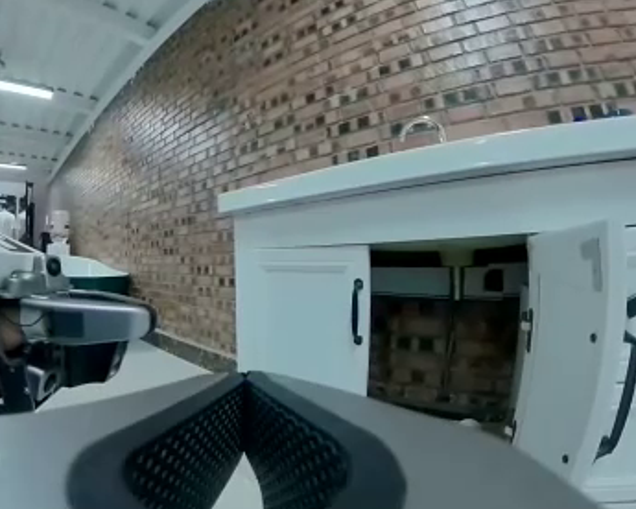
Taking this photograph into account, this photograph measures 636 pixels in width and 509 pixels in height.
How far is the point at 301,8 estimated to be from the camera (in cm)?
108.7

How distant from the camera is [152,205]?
1790 millimetres

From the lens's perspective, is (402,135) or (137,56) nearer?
(402,135)

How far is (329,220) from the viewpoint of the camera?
1.833ft

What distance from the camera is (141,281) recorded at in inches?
75.31

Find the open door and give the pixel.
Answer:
(576,343)

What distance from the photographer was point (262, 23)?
1.210m

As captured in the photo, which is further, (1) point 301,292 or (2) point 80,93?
(2) point 80,93

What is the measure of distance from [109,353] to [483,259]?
2.428 feet

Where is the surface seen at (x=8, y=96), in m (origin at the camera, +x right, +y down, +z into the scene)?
(-4.162, -2.238, 1.991)

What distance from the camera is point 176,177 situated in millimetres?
1622

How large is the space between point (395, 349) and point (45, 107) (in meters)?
5.189

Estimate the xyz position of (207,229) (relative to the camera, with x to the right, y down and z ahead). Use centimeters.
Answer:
(-61.1, -13.8, 146.0)

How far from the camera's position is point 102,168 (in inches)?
94.89

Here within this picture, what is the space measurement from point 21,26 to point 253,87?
9.191 ft

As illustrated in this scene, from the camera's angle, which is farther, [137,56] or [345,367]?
[137,56]

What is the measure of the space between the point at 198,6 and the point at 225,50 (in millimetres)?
727

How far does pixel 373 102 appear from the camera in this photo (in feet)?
3.174
